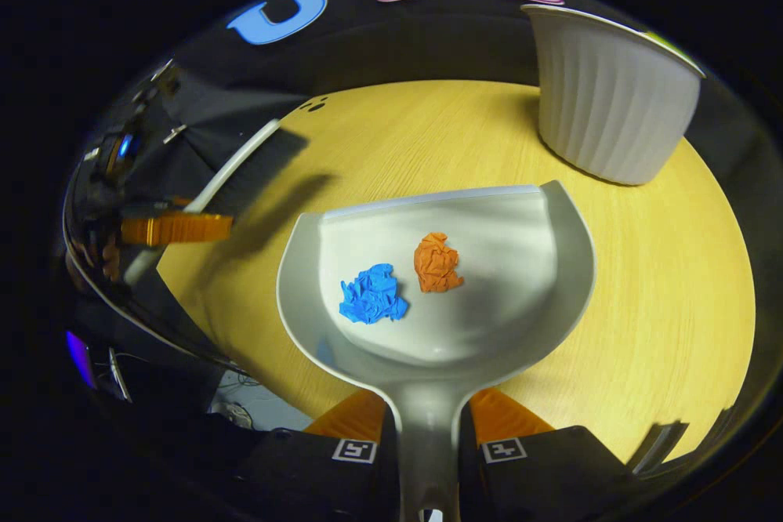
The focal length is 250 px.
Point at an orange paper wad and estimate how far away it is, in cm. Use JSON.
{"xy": [436, 262], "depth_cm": 16.3}
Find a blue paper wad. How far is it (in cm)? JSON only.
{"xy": [373, 294], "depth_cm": 16.3}
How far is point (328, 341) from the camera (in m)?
0.139
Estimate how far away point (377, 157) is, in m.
0.273
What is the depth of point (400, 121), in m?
0.313
